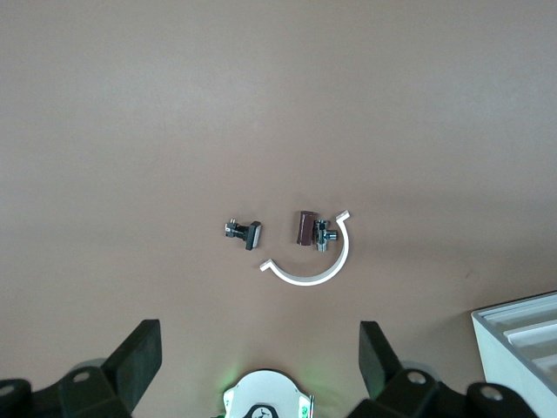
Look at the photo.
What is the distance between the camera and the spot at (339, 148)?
Roughly 61.1 cm.
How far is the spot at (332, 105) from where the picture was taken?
It's about 59.5 cm away.
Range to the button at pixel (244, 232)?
63.4 cm.
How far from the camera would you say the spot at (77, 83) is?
The spot at (77, 83) sits about 60.9 cm away.
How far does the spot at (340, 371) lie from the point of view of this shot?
Around 71.4 cm.
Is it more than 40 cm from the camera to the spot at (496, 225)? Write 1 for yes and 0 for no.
1
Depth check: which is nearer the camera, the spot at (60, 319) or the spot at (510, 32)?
The spot at (510, 32) is nearer the lens.
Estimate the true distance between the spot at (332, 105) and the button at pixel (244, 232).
approx 27.9 cm
